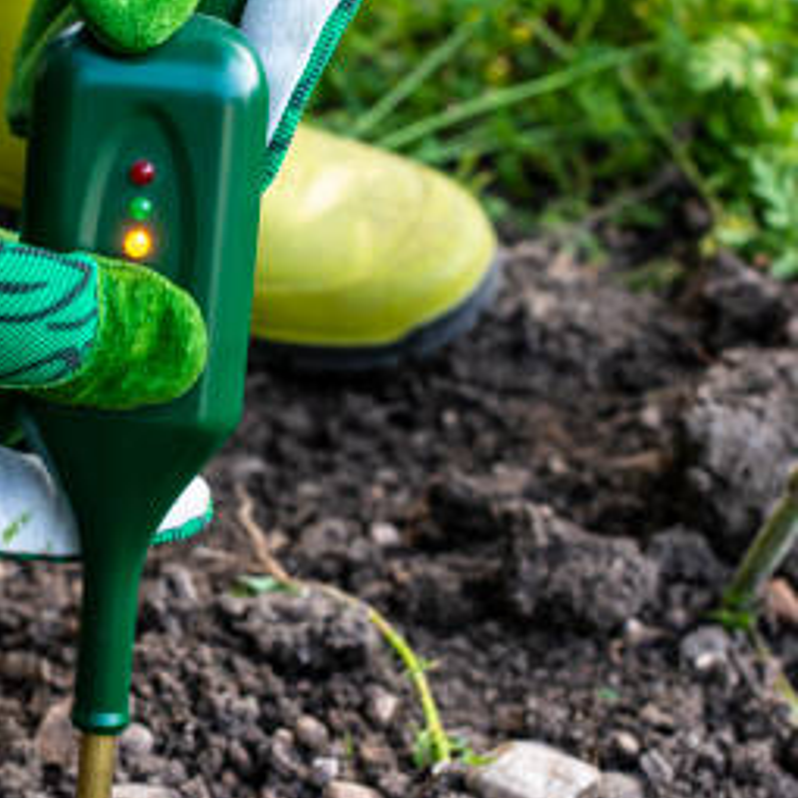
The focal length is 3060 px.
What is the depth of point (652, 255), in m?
1.16
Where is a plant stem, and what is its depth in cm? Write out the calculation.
Pixel: (377, 621)
Edge pixels: (239, 502), (452, 752)
Size in pixels = √((452 − 239)² + (752 − 502)²) = 328 px
Real size ≈ 9.7 cm
Depth = focal length × real size ÷ size in pixels = 3060 × 9.7 ÷ 328 = 90.5 cm
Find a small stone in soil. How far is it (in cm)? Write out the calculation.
Pixel: (533, 783)
Edge pixels: (467, 777), (596, 787)
Size in pixels = √((596 − 467)² + (787 − 777)²) = 129 px
Real size ≈ 3.7 cm
Depth = focal length × real size ÷ size in pixels = 3060 × 3.7 ÷ 129 = 87.8 cm
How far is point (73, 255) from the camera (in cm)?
74.7
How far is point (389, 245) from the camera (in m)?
1.07
